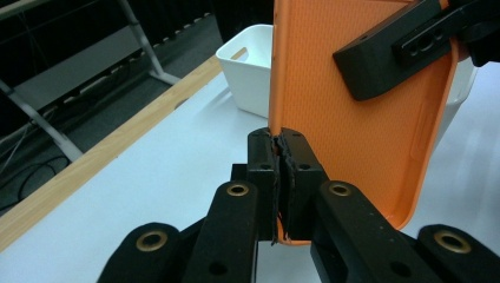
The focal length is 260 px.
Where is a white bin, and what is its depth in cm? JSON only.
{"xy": [242, 73], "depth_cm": 32.7}
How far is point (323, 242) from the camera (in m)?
0.070
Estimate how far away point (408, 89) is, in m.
0.112
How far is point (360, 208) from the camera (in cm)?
6.0
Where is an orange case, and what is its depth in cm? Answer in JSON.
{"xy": [370, 137], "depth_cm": 12.0}
